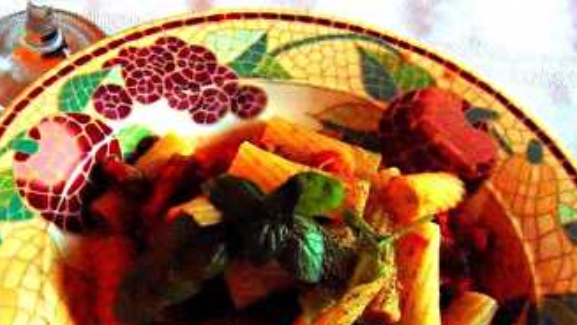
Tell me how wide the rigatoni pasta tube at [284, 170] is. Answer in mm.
~14 mm.
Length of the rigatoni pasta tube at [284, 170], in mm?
~53 mm.
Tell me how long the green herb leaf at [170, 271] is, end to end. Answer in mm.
~49 mm.
